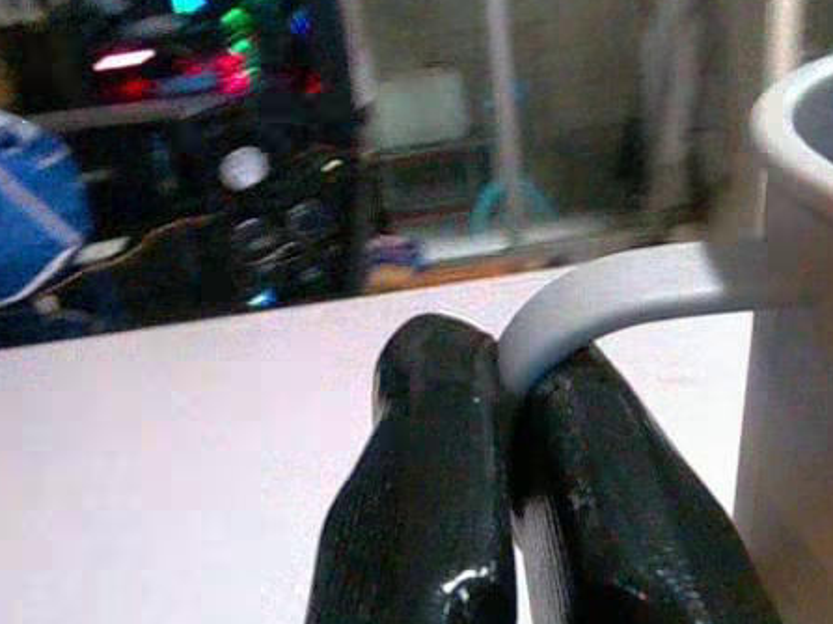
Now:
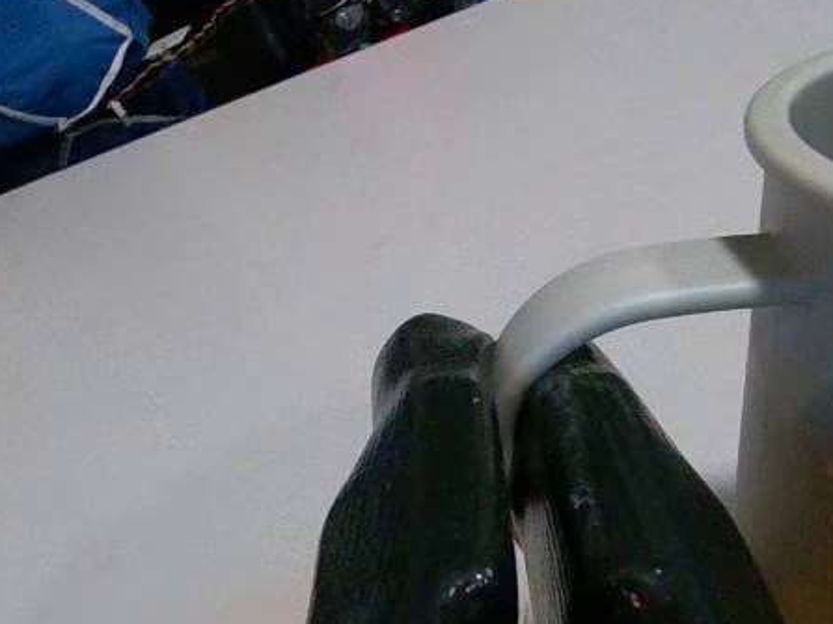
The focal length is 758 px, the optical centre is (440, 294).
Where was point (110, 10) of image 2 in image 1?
[65, 216]
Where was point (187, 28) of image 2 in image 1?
[122, 241]
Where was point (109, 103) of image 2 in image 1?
[37, 295]
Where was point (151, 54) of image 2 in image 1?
[87, 258]
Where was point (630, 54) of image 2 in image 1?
hidden
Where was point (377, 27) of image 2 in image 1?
[293, 275]
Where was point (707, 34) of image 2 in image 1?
hidden
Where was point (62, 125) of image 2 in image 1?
out of view
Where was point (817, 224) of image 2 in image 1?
on the gripper
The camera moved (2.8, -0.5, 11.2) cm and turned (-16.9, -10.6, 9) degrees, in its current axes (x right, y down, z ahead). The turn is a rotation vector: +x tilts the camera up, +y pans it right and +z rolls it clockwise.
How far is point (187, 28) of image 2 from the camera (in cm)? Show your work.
In image 1: (122, 241)
Lens distortion: small
Without the rotation = (122, 241) rotated by (16.9, 10.6, -9) degrees = (242, 57)
Disparity in x = 242 - 187 = 55 px
Pixels from centre = 242 - 440 = -198 px
Depth = (focal length * move right - pixels from centre * move ahead) / disparity = (758 * 2.8 - (-198) * 11.2) / 55 = (2122.4 - (-2217.6)) / 55 = 4340 / 55 = 78.9 cm
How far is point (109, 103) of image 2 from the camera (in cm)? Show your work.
In image 1: (37, 295)
Lens distortion: small
Without the rotation = (37, 295) rotated by (16.9, 10.6, -9) degrees = (181, 125)
Disparity in x = 181 - 109 = 72 px
Pixels from centre = 181 - 440 = -259 px
Depth = (focal length * move right - pixels from centre * move ahead) / disparity = (758 * 2.8 - (-259) * 11.2) / 72 = (2122.4 - (-2900.8)) / 72 = 5023.2 / 72 = 69.8 cm
